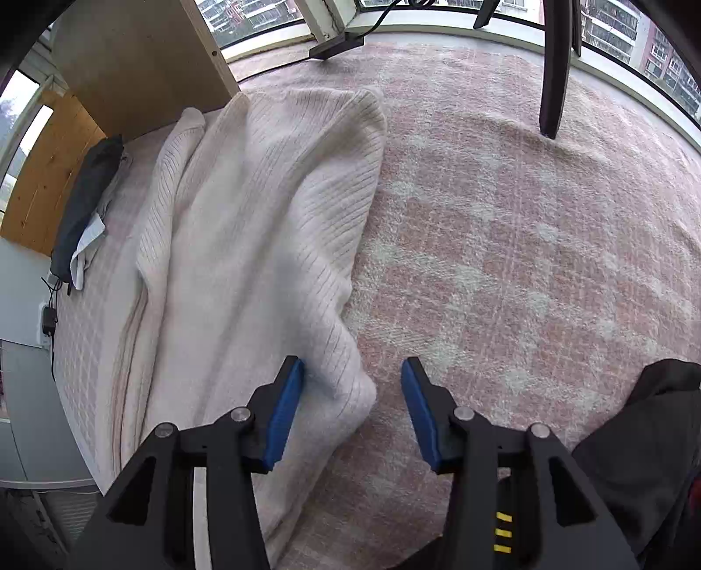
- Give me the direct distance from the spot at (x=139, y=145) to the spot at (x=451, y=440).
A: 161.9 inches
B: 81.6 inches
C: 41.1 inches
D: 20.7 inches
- D
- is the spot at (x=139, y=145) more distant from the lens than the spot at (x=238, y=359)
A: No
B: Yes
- B
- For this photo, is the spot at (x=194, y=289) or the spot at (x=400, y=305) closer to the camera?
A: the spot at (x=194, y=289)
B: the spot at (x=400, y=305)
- B
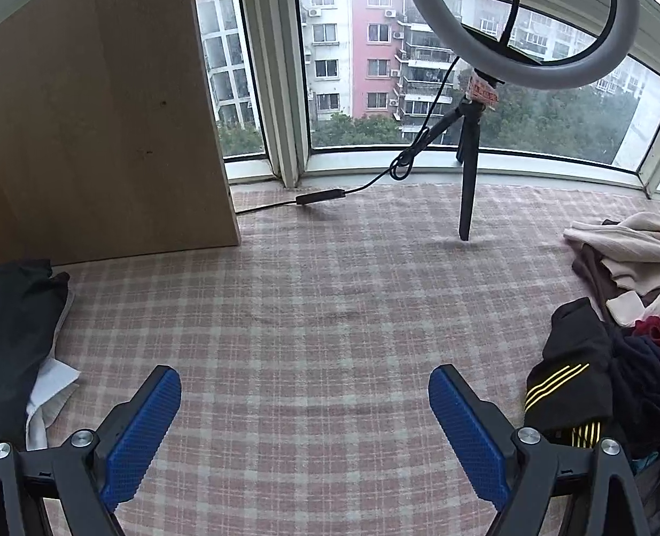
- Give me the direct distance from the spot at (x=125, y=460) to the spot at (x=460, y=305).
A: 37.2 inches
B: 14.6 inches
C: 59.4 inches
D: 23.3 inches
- B
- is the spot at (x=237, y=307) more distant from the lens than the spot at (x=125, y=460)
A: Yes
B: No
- A
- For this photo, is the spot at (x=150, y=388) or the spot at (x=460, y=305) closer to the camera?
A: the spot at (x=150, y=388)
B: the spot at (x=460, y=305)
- A
